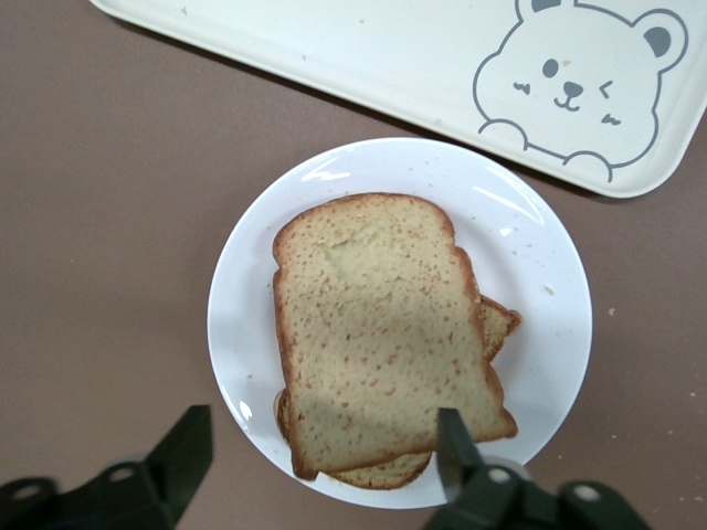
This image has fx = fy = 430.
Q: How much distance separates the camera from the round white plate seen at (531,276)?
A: 25.2 centimetres.
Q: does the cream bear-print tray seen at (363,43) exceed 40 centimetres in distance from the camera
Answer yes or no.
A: No.
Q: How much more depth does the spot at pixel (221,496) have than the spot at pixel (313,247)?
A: 7.5 centimetres.
